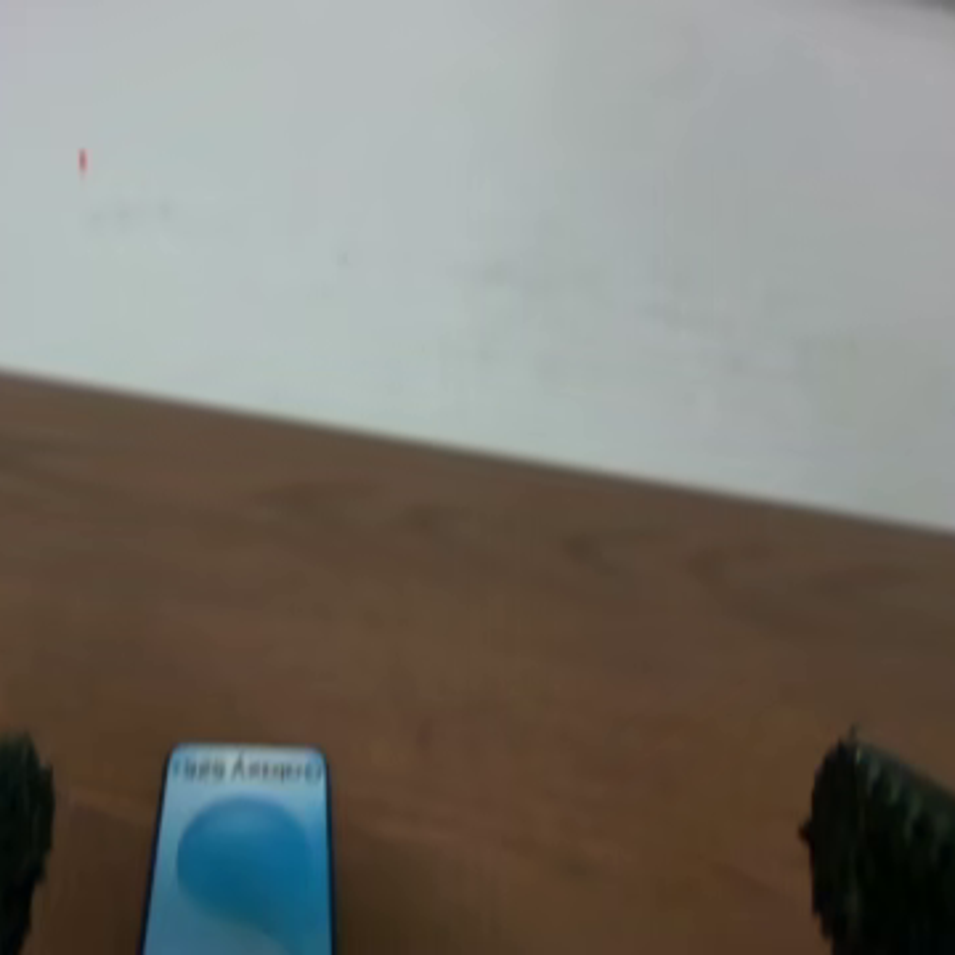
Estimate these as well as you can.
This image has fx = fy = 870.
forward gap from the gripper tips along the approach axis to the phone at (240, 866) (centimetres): 18.1
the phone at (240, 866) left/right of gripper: left
